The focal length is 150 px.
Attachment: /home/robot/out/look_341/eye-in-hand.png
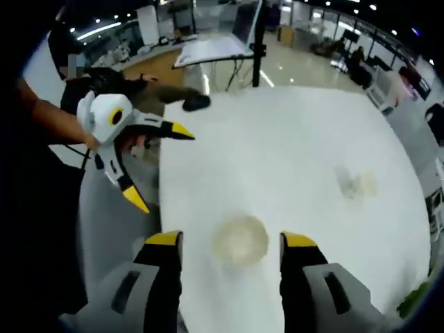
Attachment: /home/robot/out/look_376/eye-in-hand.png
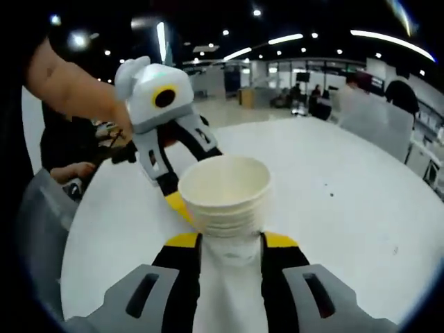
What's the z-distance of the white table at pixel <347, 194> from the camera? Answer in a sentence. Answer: The camera is separated from the white table at pixel <347, 194> by 9.5 inches.
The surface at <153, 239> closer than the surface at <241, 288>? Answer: No
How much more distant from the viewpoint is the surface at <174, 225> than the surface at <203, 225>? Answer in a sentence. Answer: The range offset of the surface at <174, 225> beyond the surface at <203, 225> is 4.9 inches.
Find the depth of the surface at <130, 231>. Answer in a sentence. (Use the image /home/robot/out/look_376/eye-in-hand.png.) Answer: The surface at <130, 231> sits 7.7 inches from the camera.
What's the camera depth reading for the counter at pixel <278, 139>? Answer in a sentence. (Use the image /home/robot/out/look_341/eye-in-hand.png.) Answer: The estimated depth of the counter at pixel <278, 139> from the camera is 15.0 inches.
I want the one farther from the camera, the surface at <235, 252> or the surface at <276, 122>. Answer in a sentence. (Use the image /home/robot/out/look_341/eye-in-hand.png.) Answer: Depth comparison of the surface at <235, 252> and the surface at <276, 122>: the farther is the surface at <276, 122>.
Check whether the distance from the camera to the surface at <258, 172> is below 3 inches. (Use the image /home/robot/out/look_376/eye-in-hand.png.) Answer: No
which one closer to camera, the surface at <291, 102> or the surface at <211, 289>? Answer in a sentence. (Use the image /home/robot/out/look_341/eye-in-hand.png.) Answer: In the depth comparison of the surface at <291, 102> and the surface at <211, 289>, the closer one is the surface at <211, 289>.
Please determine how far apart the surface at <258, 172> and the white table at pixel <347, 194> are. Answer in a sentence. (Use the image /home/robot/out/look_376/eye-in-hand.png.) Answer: The actual distance between the surface at <258, 172> and the white table at pixel <347, 194> is close to 10.6 inches.
